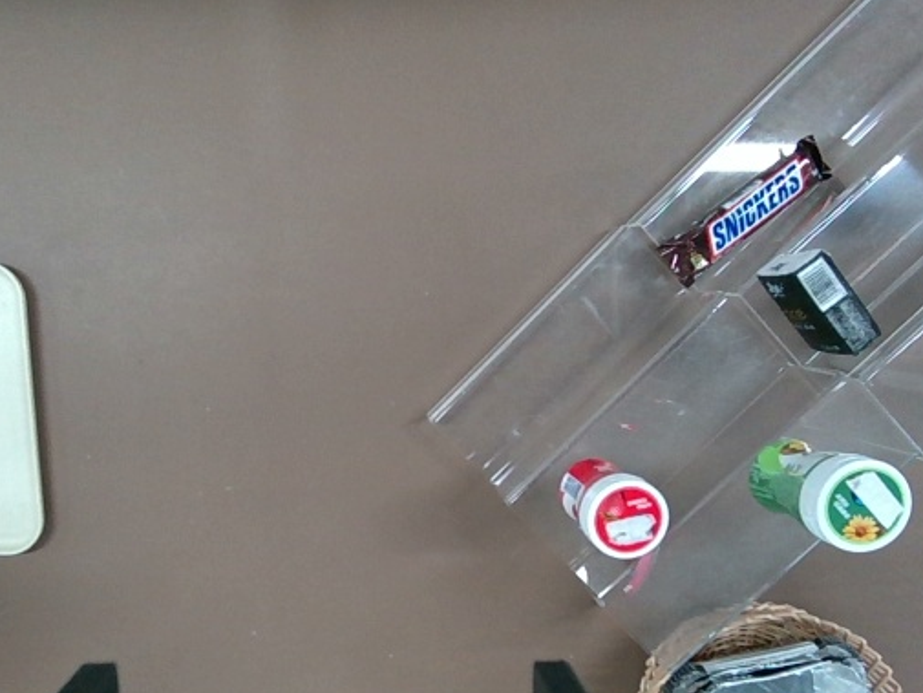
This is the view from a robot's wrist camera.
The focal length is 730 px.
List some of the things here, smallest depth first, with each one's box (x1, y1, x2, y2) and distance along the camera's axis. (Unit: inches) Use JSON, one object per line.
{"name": "red white container", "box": [559, 459, 669, 560], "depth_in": 16.6}
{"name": "small black box", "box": [757, 249, 881, 355], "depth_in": 18.4}
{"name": "chocolate bar", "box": [658, 137, 832, 287], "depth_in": 20.3}
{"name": "clear plastic bin", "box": [430, 227, 711, 501], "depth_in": 23.8}

